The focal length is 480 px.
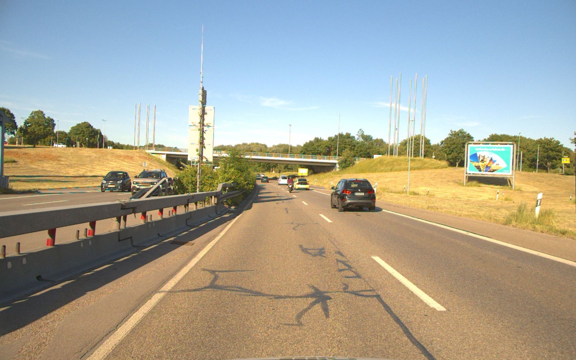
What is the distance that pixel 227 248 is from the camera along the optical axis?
34.7 ft

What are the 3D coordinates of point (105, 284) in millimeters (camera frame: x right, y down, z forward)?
(-2550, 1387, 6579)

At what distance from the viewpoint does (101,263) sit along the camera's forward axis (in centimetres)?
789

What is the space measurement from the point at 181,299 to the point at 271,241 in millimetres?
5860

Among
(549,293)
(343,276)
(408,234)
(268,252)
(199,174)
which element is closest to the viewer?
(549,293)

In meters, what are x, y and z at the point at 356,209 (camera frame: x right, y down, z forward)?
(3.17, 1.55, 23.92)

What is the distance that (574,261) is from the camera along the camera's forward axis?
9.15 m

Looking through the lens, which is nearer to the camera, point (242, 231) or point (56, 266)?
point (56, 266)

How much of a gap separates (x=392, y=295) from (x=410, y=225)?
31.8ft

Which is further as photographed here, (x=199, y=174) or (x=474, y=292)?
(x=199, y=174)

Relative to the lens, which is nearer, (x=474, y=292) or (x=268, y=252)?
(x=474, y=292)

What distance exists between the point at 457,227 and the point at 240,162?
21602mm

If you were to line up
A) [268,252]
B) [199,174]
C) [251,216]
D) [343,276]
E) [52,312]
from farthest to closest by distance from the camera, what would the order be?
[199,174] > [251,216] > [268,252] > [343,276] > [52,312]

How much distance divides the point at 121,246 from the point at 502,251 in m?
7.72

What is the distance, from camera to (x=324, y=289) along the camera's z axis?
6731 mm

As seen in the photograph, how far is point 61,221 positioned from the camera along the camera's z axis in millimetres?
6940

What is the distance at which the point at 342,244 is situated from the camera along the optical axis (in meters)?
11.5

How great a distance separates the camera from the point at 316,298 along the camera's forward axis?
6212mm

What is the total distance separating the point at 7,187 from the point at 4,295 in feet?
94.9

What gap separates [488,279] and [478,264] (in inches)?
50.2

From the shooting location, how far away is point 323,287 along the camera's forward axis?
6.73 m

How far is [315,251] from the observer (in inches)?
401

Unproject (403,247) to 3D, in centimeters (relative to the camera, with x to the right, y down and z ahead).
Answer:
(251, 151, 1097)
